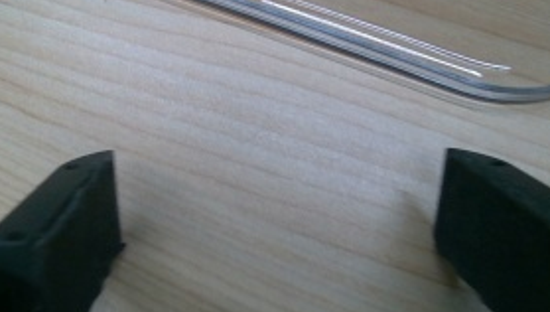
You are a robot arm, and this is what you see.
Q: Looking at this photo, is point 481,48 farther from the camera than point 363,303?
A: yes
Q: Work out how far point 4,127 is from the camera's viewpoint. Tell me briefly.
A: About 11.0cm from the camera.
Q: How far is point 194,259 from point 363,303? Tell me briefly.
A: roughly 4.1cm
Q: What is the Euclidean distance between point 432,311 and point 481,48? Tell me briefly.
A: Somewhere around 7.7cm.
